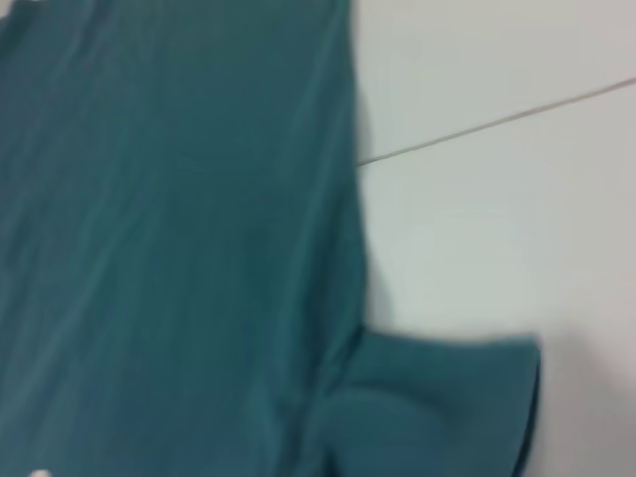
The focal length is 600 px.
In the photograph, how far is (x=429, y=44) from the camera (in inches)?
14.76

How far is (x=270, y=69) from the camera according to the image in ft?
1.383

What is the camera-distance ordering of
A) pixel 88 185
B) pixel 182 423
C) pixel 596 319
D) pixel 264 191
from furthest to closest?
pixel 88 185 > pixel 264 191 > pixel 182 423 > pixel 596 319

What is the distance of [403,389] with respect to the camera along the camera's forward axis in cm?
26.7

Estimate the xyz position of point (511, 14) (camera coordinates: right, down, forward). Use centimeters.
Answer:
(11.2, -13.5, 36.1)

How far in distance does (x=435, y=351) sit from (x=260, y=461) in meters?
0.094

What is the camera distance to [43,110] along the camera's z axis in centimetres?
50.2

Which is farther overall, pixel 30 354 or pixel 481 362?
pixel 30 354

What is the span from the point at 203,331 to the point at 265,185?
0.096 meters

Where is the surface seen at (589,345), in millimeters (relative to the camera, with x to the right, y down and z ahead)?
(109, 43, 250)

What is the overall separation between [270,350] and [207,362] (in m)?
0.037

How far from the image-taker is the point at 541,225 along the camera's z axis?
28.5 cm

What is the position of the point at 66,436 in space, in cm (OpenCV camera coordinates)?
(-13.7, 10.4, 32.3)

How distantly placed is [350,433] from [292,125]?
19.9 cm

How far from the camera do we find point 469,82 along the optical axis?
34.7cm

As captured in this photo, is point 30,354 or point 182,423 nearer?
point 182,423

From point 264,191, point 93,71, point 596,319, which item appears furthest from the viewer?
point 93,71

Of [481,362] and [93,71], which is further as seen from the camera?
[93,71]

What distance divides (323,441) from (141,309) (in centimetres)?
14.1

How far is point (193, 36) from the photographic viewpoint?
0.479m

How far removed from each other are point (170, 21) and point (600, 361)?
1.375ft

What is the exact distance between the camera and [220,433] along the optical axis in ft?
0.951

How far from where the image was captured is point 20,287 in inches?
15.66
